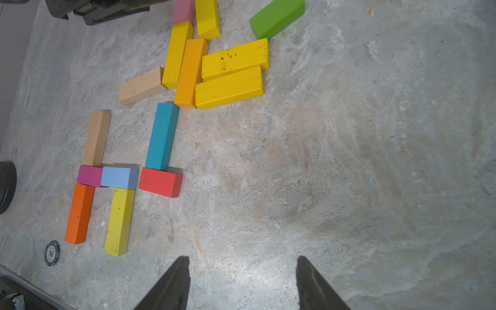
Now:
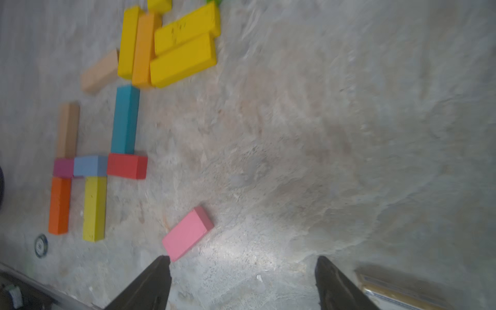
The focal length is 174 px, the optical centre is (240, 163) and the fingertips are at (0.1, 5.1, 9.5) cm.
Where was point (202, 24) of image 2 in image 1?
[253, 57]
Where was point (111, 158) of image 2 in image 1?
[145, 172]
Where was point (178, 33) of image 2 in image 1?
[228, 61]
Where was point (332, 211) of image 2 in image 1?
[381, 253]
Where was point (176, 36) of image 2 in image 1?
[225, 64]
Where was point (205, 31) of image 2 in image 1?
[256, 63]
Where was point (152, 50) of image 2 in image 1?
[199, 73]
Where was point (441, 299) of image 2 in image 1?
out of view
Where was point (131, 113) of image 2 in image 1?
[170, 130]
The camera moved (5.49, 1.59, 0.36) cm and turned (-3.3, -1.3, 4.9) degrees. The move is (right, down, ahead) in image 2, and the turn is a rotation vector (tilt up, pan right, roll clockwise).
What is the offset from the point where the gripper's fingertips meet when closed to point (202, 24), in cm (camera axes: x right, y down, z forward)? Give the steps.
In image 1: (253, 57)
Lens distortion: small
Without the rotation = (253, 57) rotated by (3.3, 1.3, -4.9) degrees = (248, 42)
Disparity in x = 248 − 202 = 46 px
Pixels from centre = 248 − 240 = 8 px
Depth = (focal length × move right − pixels from centre × move ahead) ÷ disparity = (174 × 5.49 − 8 × 0.36) ÷ 46 = (955.26 − 2.88) ÷ 46 = 952.38 ÷ 46 = 20.7 cm
Right of the camera ≈ -4.6 cm
Down from the camera ≈ -15.4 cm
Offset = (right, down, depth) − fingertips = (-4.6, -15.4, 20.7) − (0.1, 5.1, 9.5) = (-4.7, -20.5, 11.2) cm
If I closed now, would that point be between the fingertips? no
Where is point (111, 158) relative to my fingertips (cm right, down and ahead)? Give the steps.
In image 1: (145, 172)
Lens distortion: small
Without the rotation = (145, 172) rotated by (3.3, 1.3, -4.9) degrees = (151, 170)
Disparity in x = 151 − 111 = 40 px
Pixels from centre = 151 − 240 = -89 px
Depth = (focal length × move right − pixels from centre × move ahead) ÷ disparity = (174 × 5.49 − (-89) × 0.36) ÷ 40 = (955.26 − (-32.04)) ÷ 40 = 987.3 ÷ 40 = 24.7 cm
Right of the camera = (x − centre x) × depth ÷ focal length = (111 − 240) × 24.7 ÷ 174 = -18.3 cm
Down from the camera = (y − centre y) × depth ÷ focal length = (158 − 163) × 24.7 ÷ 174 = -0.7 cm
Offset = (right, down, depth) − fingertips = (-18.3, -0.7, 24.7) − (0.1, 5.1, 9.5) = (-18.4, -5.8, 15.2) cm
If I closed now, would that point be between the fingertips? no
